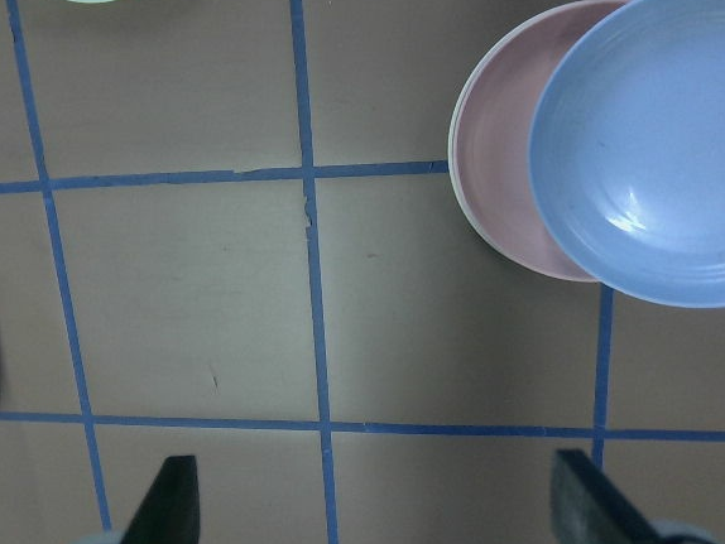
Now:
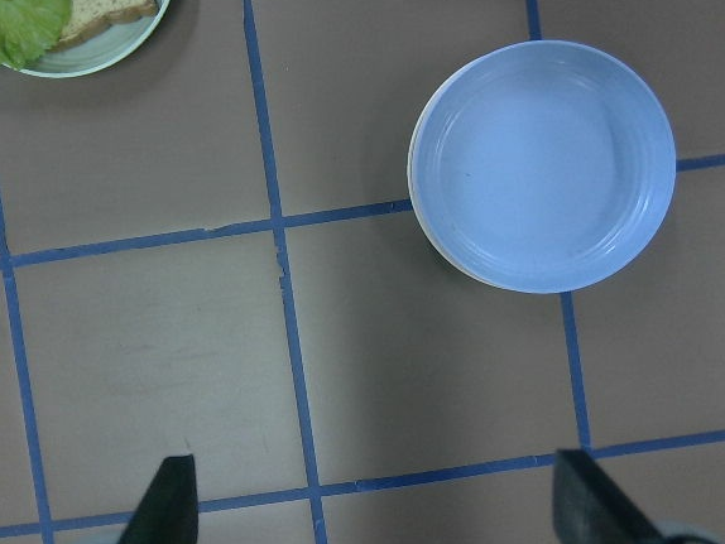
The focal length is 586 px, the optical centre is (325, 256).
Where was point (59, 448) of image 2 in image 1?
[98, 358]
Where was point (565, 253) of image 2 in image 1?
[613, 237]
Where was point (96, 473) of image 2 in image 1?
[130, 383]
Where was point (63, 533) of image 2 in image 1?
[102, 426]
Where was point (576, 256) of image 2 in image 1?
[624, 242]
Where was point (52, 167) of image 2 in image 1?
[85, 93]
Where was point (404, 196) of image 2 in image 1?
[444, 157]
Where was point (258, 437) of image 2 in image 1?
[276, 372]
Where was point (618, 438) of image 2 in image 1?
[632, 423]
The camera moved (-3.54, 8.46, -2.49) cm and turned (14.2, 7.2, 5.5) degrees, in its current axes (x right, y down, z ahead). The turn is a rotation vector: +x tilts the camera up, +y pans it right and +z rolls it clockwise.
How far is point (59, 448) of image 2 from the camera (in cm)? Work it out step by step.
Match in image 1: (98, 358)
Lens distortion: small
With the camera's turn undone = (98, 358) rotated by (-14.2, -7.2, -5.5) degrees = (4, 559)
Parallax in y = 559 - 448 = 111 px
Pixels from centre = 559 - 256 = 303 px
Depth = (focal length * move down - pixels from centre * move ahead) / parallax = (586 * 8.46 - 303 * (-2.49)) / 111 = (4957.56 - (-754.47)) / 111 = 5712.03 / 111 = 51.5 cm
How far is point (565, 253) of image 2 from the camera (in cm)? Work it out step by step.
Match in image 1: (613, 237)
Lens distortion: small
With the camera's turn undone = (613, 237) rotated by (-14.2, -7.2, -5.5) degrees = (534, 358)
Parallax in y = 358 - 253 = 105 px
Pixels from centre = 358 - 256 = 102 px
Depth = (focal length * move down - pixels from centre * move ahead) / parallax = (586 * 8.46 - 102 * (-2.49)) / 105 = (4957.56 - (-253.98)) / 105 = 5211.54 / 105 = 49.6 cm
